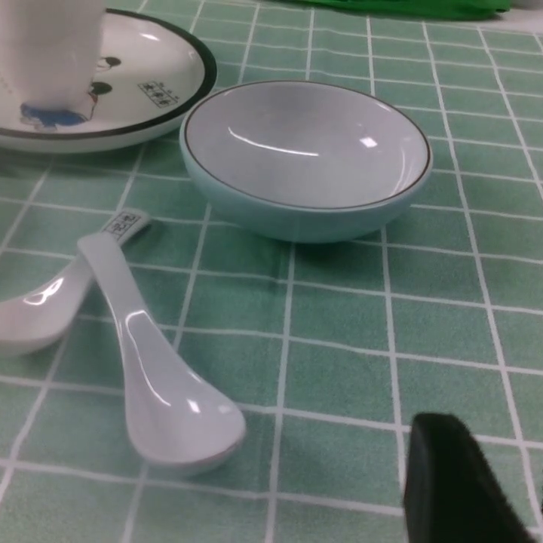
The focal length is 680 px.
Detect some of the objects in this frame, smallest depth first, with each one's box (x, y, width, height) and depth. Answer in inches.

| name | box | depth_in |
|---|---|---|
| white ceramic spoon | [78, 232, 168, 242] | 9.9 |
| light blue bowl | [180, 81, 252, 162] | 16.4 |

